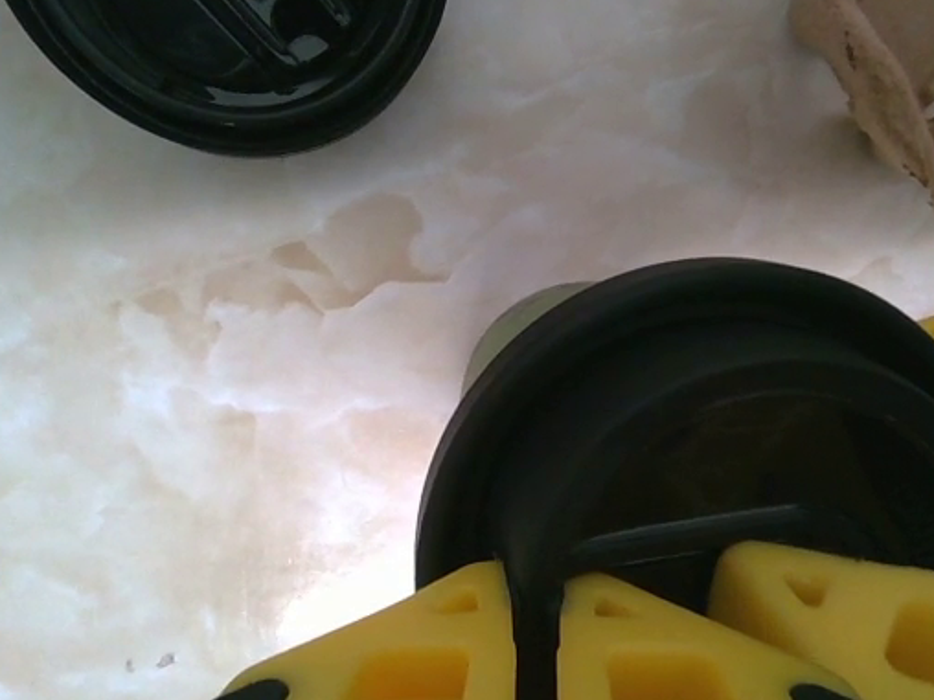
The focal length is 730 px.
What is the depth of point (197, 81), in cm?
16.6
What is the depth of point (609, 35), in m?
0.196
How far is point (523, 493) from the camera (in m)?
0.087
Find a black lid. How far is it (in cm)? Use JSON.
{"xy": [245, 24], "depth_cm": 16.3}
